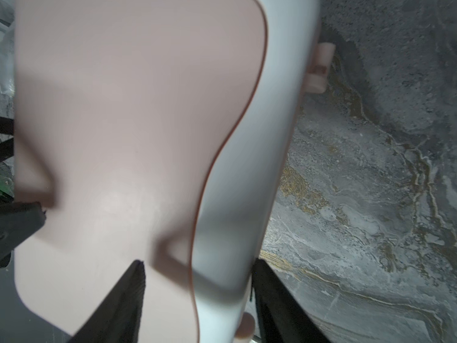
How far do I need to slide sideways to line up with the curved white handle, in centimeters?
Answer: right by 2.8cm
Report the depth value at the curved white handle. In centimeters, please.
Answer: 6.4cm
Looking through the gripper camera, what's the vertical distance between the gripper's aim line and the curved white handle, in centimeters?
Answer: up by 9.3cm
